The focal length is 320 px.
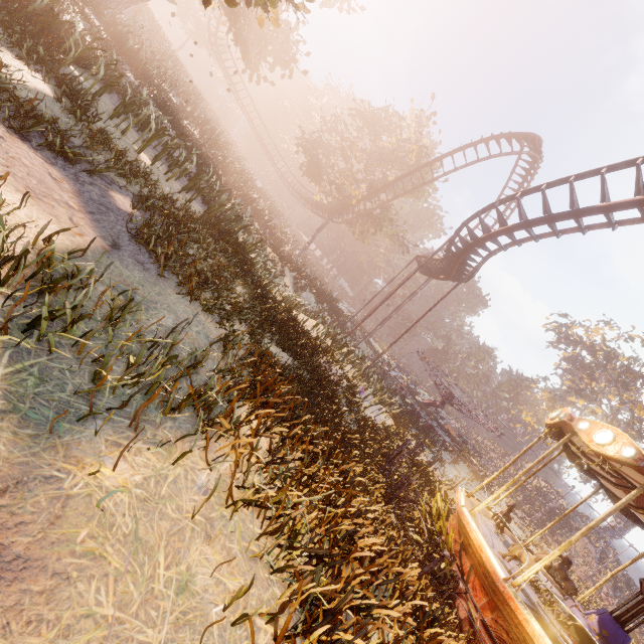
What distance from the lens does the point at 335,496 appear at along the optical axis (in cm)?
379

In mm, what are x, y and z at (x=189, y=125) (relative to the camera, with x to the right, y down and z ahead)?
(-9837, -14624, 23938)

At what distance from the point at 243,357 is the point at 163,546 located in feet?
10.6

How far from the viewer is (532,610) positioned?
6883 mm

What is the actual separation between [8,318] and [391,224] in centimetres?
3878

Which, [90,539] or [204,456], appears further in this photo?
[204,456]

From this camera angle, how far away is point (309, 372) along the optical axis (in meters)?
9.59

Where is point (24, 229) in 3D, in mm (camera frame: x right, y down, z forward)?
(-2604, -806, 2820)

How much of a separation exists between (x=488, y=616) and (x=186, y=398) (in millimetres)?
7849

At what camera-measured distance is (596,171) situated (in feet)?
37.4

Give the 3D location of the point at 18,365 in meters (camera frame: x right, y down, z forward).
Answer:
(-1.91, 0.28, 2.03)

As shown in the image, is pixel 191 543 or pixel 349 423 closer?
pixel 191 543

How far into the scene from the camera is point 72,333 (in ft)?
7.96

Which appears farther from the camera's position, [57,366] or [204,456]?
[204,456]

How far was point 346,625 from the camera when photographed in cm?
229

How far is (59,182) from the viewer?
4352mm

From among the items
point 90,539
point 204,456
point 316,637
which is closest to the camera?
point 90,539

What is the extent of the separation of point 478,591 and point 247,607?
735cm

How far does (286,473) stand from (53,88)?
8.57 metres

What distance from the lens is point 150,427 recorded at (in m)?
2.48

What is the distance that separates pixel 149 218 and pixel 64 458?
522 centimetres

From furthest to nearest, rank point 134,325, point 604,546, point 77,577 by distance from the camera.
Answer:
point 604,546
point 134,325
point 77,577

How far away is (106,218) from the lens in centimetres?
467
